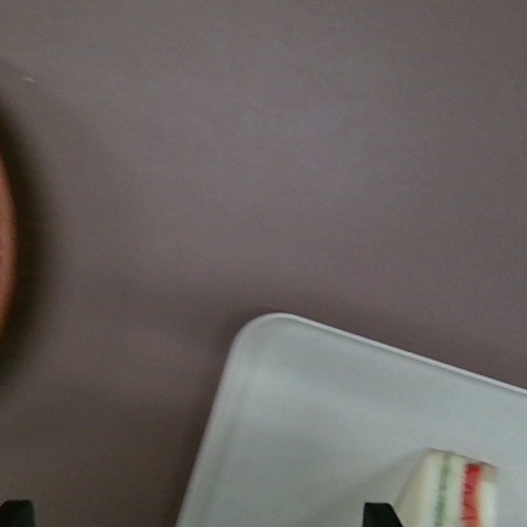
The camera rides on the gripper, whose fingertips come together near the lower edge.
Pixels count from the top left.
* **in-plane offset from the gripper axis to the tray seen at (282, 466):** right by 4.1 cm and down by 8.4 cm
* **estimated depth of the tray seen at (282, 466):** 40.2 cm
